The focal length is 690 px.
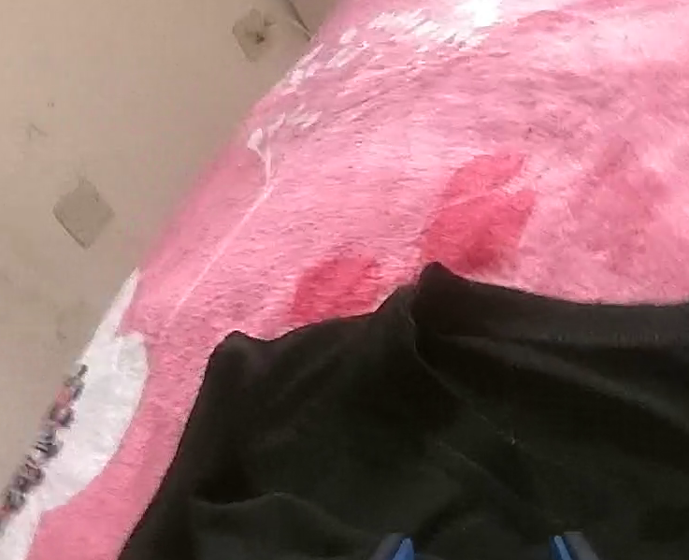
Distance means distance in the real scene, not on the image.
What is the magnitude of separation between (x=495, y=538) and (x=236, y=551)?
0.261 ft

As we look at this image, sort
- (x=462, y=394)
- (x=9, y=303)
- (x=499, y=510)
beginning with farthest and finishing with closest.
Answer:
(x=9, y=303) > (x=462, y=394) > (x=499, y=510)

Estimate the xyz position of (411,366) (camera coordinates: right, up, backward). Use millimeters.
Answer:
(23, -30, -238)

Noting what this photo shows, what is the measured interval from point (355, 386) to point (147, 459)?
0.361 ft

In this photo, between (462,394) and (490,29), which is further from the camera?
(490,29)

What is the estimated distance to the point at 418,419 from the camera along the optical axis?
0.758 feet

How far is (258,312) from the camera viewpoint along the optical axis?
1.073ft

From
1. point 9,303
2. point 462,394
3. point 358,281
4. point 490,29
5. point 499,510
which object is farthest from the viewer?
point 9,303

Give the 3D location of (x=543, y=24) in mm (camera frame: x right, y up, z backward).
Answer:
(112, 157, -390)

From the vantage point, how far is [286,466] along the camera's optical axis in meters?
0.245

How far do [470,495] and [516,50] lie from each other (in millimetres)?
274

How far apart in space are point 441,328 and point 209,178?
0.932 ft

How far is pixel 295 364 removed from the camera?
273 mm

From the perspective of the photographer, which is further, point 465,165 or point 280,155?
point 280,155

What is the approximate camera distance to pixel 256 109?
0.526 m

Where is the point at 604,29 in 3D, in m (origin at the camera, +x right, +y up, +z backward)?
(0.139, 0.146, -0.359)

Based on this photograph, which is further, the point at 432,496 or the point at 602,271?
the point at 602,271

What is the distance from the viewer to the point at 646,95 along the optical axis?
30.4 cm

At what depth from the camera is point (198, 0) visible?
1.292m

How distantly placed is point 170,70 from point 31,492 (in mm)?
1065

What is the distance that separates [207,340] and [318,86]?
0.747 ft

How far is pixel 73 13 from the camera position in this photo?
1102 mm

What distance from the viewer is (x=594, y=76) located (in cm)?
33.2
